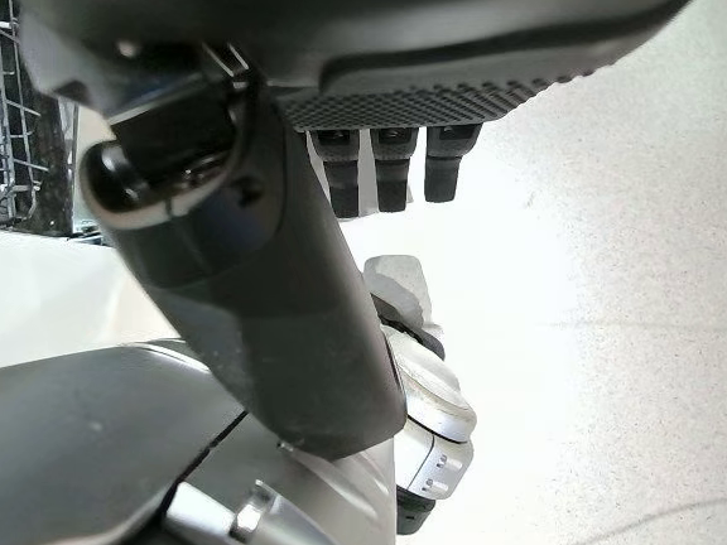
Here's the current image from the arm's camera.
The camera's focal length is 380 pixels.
<question>Could you check if the spot at pixel <441, 486> is closer to the camera than 50 centimeters?</question>
<answer>Yes.</answer>
<question>For this image, determine the depth of the spot at pixel <47, 491>. (in centimeters)</question>
<answer>Approximately 7 centimeters.</answer>
<question>Is the spot at pixel <268, 312> nearer than 10 centimeters to the camera or not?</question>
<answer>Yes.</answer>
<question>The spot at pixel <485, 78> and the spot at pixel <475, 339>: which is further from the camera?</question>
<answer>The spot at pixel <475, 339>.</answer>
<question>camera to the spot at pixel <347, 438> distance pls
(in centimeters)</question>
<answer>Approximately 10 centimeters.</answer>
<question>the camera and the spot at pixel <468, 365> less than 40 centimeters apart?</question>
<answer>No.</answer>
